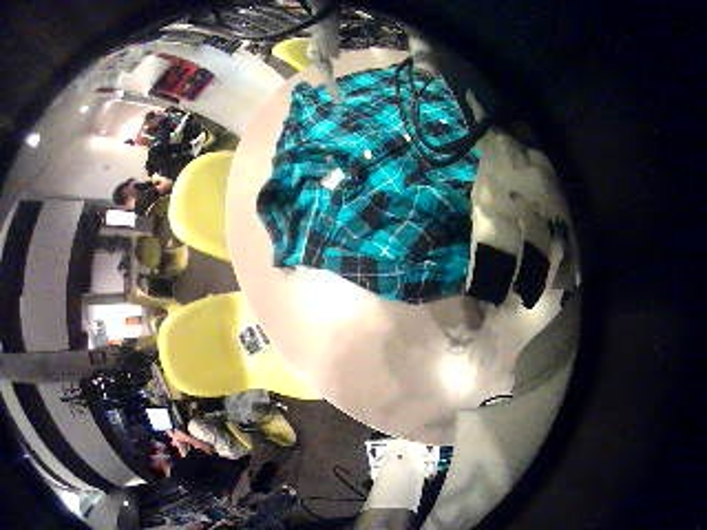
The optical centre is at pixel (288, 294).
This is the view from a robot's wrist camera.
Any idea how far point (215,314) is from point (387,272)?
A) 136.9 cm
B) 40.2 cm
C) 74.2 cm
C)

Find the real distance, not the image one, between point (303,321) and point (180,164).
A) 98.3 cm
B) 211.3 cm
B)

Can you tell if point (180,164) is more than 62 cm away from the camera?
A) No
B) Yes
B)

the depth at point (215,314)?
A) 73.8 cm
B) 49.8 cm
A)

how far away is point (303,321) from the camera in this shot
A) 15.1 cm
B) 23.4 cm
B)

